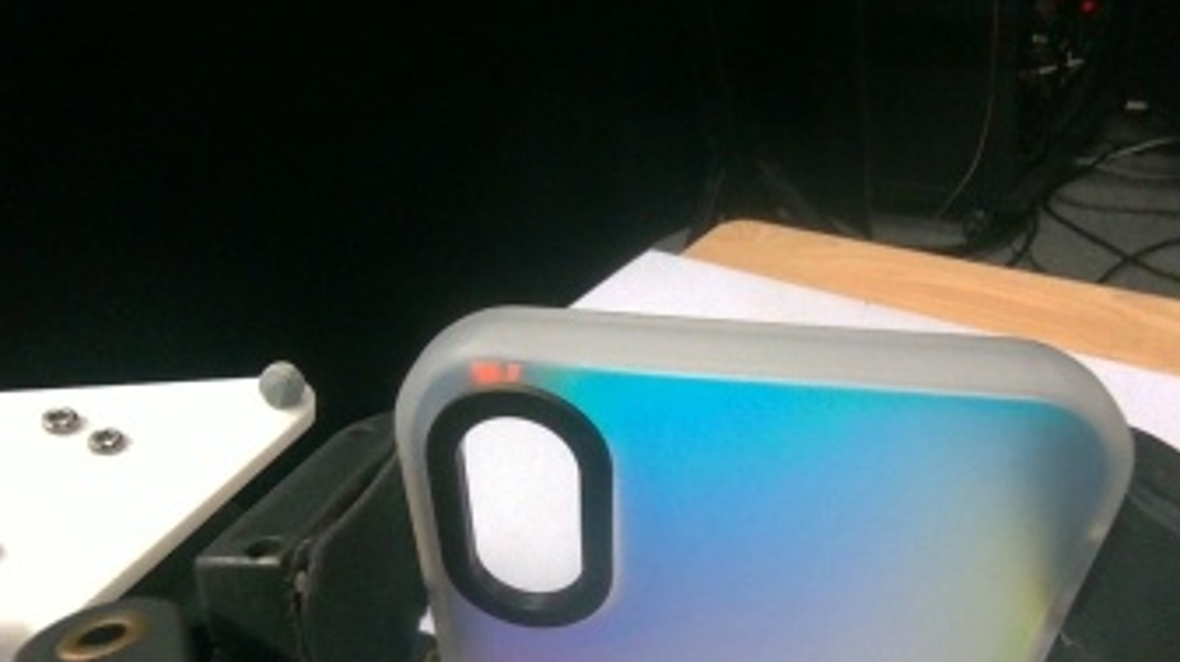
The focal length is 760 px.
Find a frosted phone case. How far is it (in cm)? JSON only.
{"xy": [852, 485], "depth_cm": 7.0}
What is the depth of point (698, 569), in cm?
7.6
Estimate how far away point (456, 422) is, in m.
0.070
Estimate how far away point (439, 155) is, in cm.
116.4
